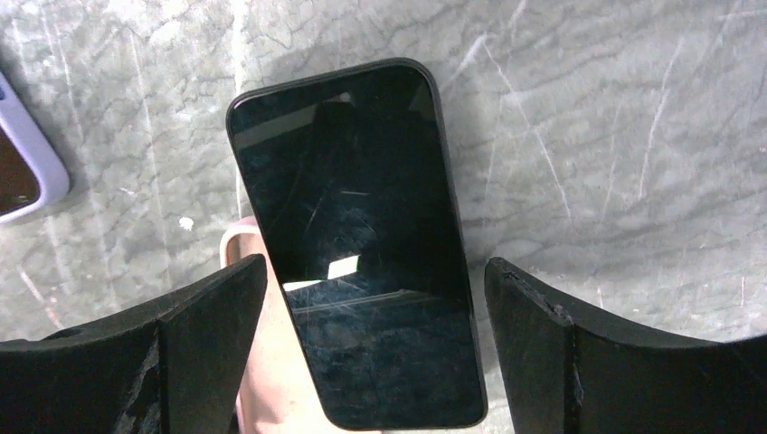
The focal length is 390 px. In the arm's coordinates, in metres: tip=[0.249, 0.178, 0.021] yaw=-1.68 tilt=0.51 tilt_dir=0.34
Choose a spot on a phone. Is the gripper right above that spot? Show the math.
Phone: pixel (336, 135)
Where the gripper would land: (375, 264)
Offset right in the image ≈ -0.010 m
Offset up in the image ≈ 0.050 m
Image right, in the arm's axes = (cos(yaw), sin(yaw)) = (cos(-1.68), sin(-1.68)) = (-0.109, -0.994)
Image up, in the arm's axes = (-sin(yaw), cos(yaw)) = (0.994, -0.109)
Move = offset right · image right + offset up · image up = -0.010 · (-0.109, -0.994) + 0.050 · (0.994, -0.109) = (0.051, 0.004) m
Target = tip + move = (0.249, 0.178) + (0.051, 0.004) = (0.300, 0.182) m
Distance to move = √(0.051² + 0.004²) = 0.051 m
Lined up (within 0.02 m)? 0.051 ≥ 0.02, so no
